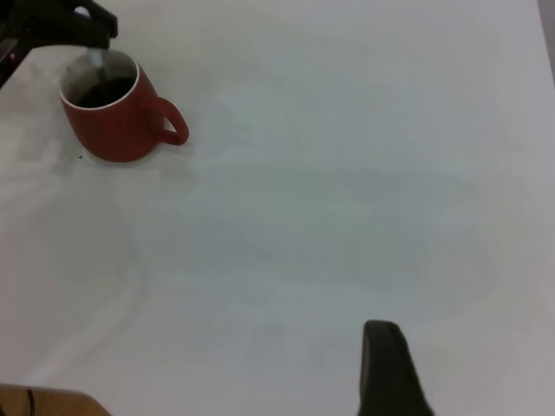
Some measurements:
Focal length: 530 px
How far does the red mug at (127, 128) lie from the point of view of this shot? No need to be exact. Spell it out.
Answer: five hundred thirty-five millimetres
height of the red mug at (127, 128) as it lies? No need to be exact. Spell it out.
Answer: eighty-eight millimetres
